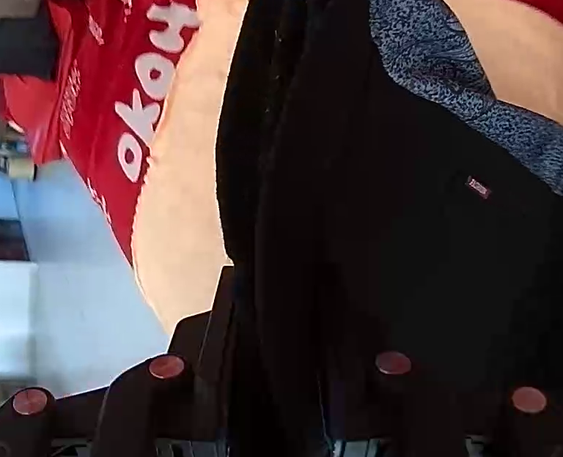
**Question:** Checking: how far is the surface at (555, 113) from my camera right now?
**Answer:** About 22.9 cm from the camera.

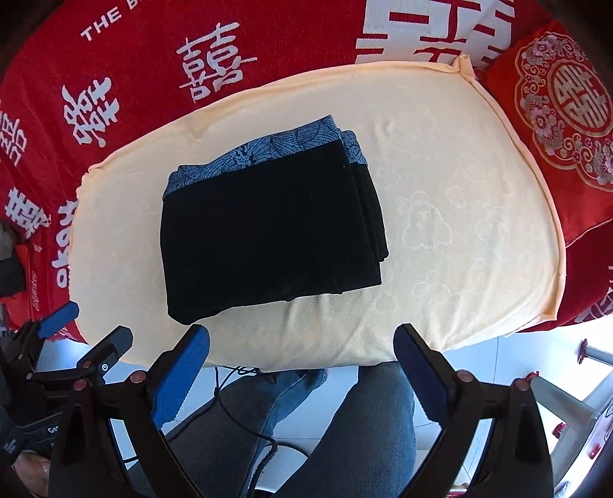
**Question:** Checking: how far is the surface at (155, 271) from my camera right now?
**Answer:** About 32.6 cm from the camera.

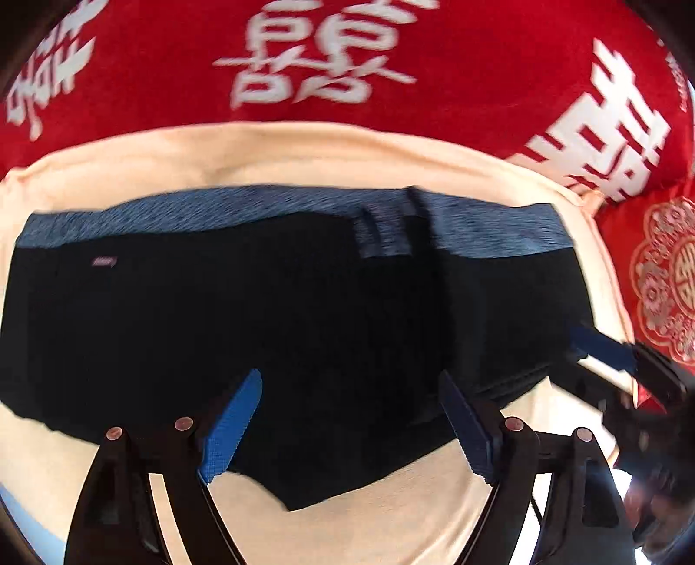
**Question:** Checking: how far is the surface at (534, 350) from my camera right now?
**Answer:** About 16.7 cm from the camera.

